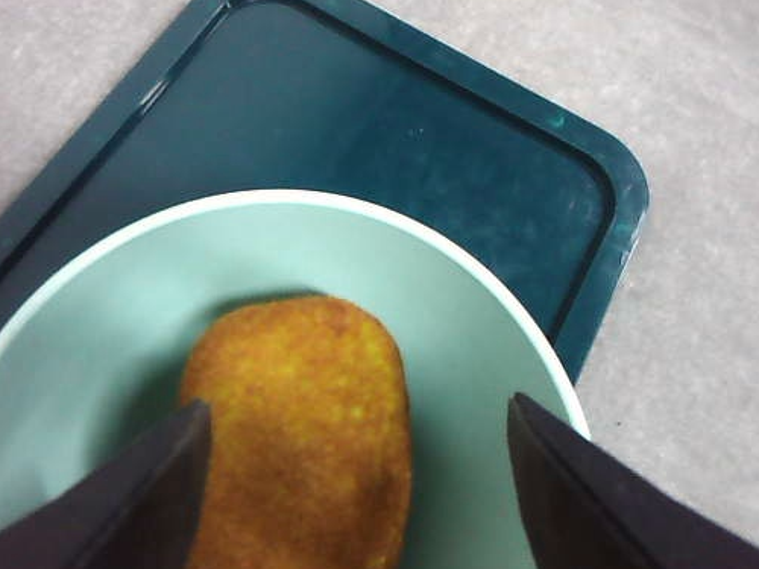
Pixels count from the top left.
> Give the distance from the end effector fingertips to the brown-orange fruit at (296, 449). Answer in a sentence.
The gap from the gripper tips to the brown-orange fruit at (296, 449) is around 2 centimeters.
